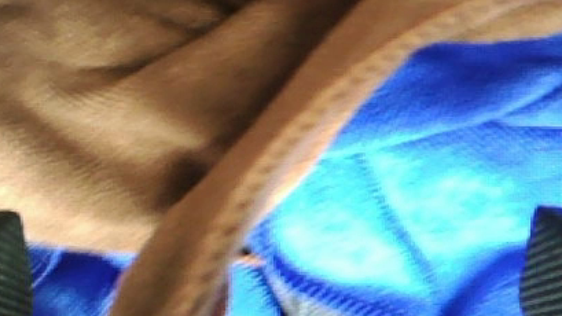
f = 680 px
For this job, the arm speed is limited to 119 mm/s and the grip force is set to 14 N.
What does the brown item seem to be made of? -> Soft woven or knitted fabric
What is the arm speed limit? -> The arm speed is limited to 119 mm/s.
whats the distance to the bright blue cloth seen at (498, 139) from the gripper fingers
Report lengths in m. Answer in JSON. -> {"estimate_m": 0.061}
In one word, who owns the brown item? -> I can't tell from the photo who owns it.
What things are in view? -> Brown cloth with a stitched edge, blue cloth, a bit of grey cloth and two dark gripper fingers are in view.
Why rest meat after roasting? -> Resting lets the juices settle, so less is lost when the meat is cut.
